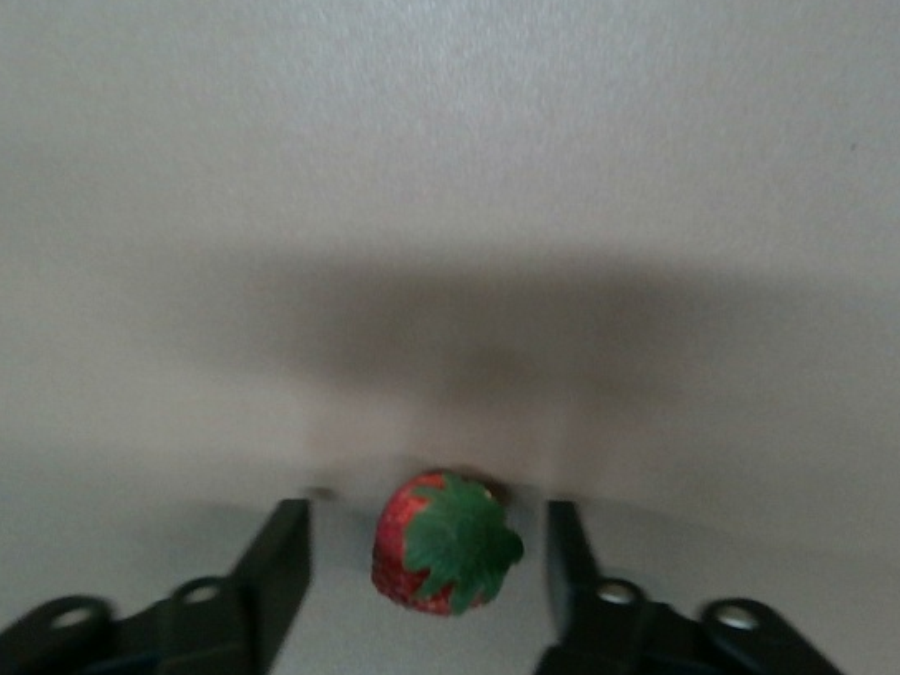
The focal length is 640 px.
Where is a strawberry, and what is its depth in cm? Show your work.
Pixel: (445, 546)
Opposite edges: (415, 608), (477, 483)
Span in pixels = sqrt((477 - 415)**2 + (608 - 483)**2) = 140 px
Physical span ~ 3.0 cm
Depth = focal length * physical span / span in pixels = 640 * 3.0 / 140 = 13.7 cm
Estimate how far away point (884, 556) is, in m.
0.153
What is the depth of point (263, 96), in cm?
14.0
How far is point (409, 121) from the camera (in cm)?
13.9
